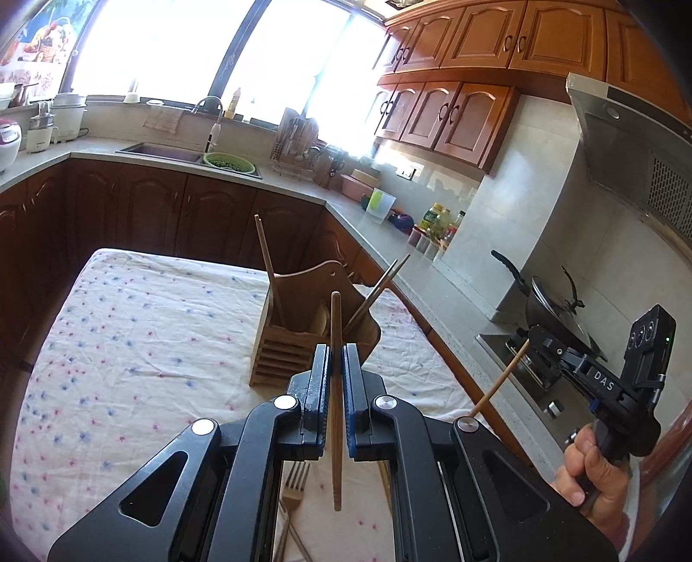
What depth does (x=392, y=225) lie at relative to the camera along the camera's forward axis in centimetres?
146.4

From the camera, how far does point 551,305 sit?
0.513 meters

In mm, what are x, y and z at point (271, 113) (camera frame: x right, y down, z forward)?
(-432, -1202, 1581)

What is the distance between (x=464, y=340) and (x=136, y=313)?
0.696 m

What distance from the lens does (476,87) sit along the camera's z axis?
0.828m

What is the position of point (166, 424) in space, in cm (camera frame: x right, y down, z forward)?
(-19.3, 16.4, 23.4)

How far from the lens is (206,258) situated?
130.6 centimetres

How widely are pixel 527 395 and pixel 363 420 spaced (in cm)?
64.8

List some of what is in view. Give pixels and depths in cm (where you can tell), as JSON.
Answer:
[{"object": "chopstick", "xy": [334, 431]}, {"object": "fork", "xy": [297, 483], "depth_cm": 24.3}, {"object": "wooden utensil holder", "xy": [306, 319], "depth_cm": 36.3}, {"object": "cloth-covered counter", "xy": [130, 328], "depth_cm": 31.6}]

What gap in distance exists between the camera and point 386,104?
1425mm

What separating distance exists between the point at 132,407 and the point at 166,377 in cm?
6.9

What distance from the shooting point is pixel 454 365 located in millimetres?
572

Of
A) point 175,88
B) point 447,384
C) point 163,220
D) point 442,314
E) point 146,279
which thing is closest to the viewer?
point 146,279

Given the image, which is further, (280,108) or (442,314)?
(280,108)

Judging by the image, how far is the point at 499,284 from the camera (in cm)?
79.6

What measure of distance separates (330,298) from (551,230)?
811mm

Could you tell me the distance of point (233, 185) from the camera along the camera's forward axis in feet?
3.754

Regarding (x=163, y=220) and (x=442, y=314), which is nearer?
(x=442, y=314)
